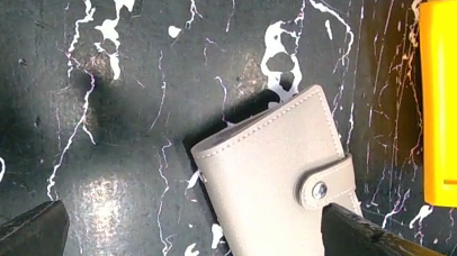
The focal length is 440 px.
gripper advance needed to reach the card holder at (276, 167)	6.1 cm
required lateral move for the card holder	right
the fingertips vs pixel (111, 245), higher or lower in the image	higher
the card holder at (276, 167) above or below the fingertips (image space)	above
